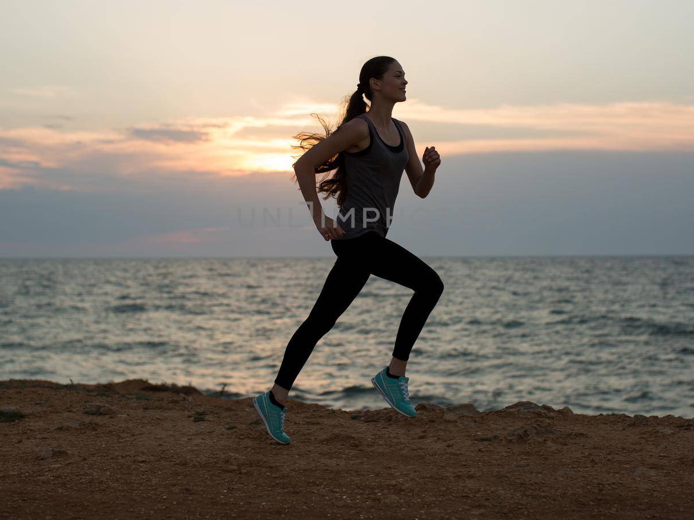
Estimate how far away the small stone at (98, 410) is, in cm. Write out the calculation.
Edges: (82, 411), (115, 411)
Actual span ≈ 24.7 cm
Apparent span = 115 − 82 = 33 px
Focal length ≈ 690 px
Distance = focal length × actual span ÷ apparent span = 690 × 24.7 ÷ 33 = 516.5 cm
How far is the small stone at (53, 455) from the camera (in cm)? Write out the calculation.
Edges: (39, 455), (67, 452)
Actual span ≈ 17.2 cm
Apparent span = √((67 − 39)² + (455 − 452)²) = 28 px
Distance = focal length × actual span ÷ apparent span = 690 × 17.2 ÷ 28 = 423.9 cm
